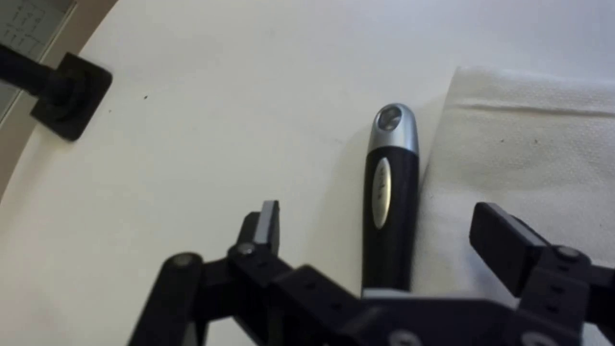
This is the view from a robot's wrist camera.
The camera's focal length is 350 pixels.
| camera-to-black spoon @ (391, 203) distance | 7.2 inches |
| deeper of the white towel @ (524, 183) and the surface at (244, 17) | the surface at (244, 17) |
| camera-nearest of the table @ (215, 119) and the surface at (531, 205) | the surface at (531, 205) |
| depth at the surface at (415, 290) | 7.1 inches |
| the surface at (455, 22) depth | 8.7 inches |
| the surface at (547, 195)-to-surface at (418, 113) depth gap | 1.8 inches |
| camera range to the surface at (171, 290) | 3.7 inches |
